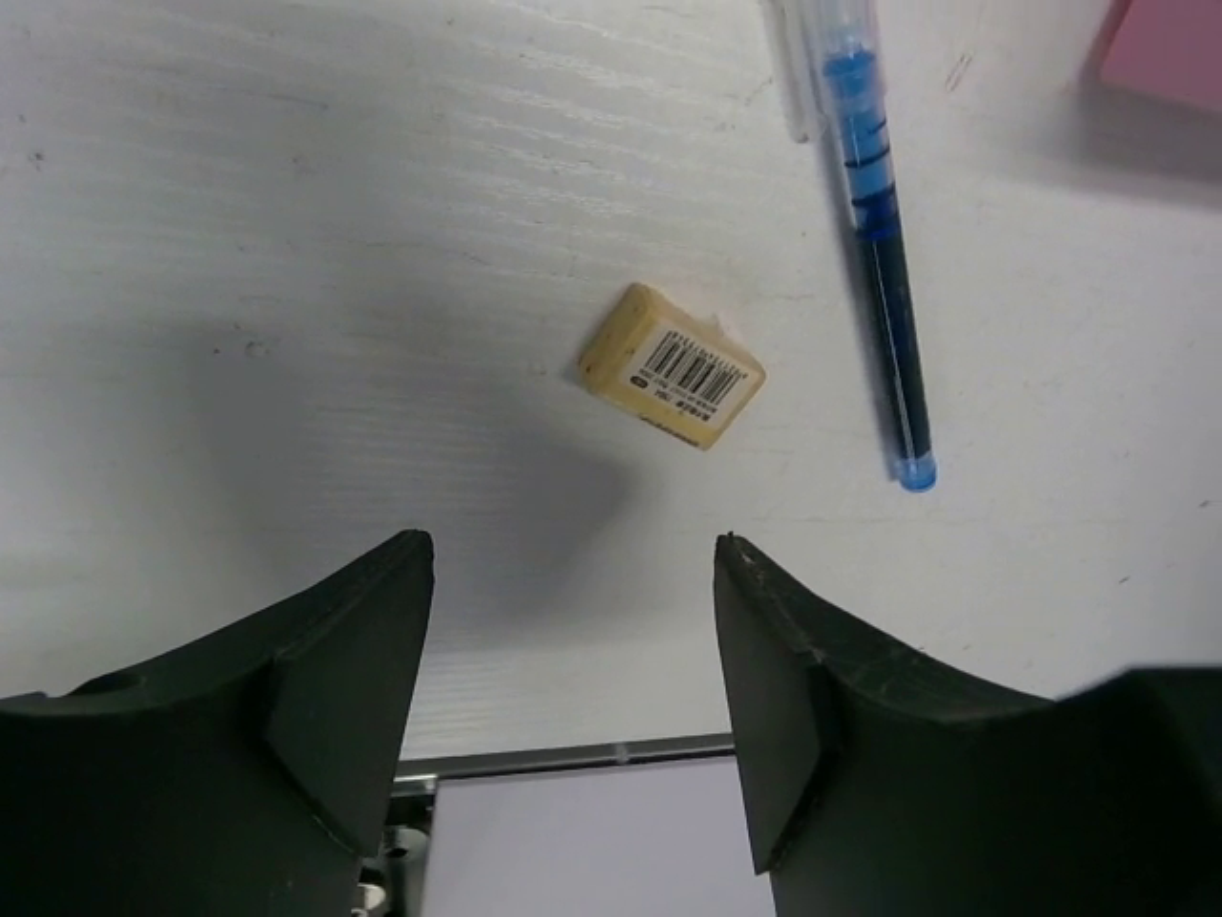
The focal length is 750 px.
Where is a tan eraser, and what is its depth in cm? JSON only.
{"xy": [669, 367], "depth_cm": 14.9}
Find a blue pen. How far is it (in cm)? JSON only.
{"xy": [833, 33], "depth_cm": 12.9}
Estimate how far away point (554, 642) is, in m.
0.21
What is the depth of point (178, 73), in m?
0.11
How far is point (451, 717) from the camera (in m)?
0.22
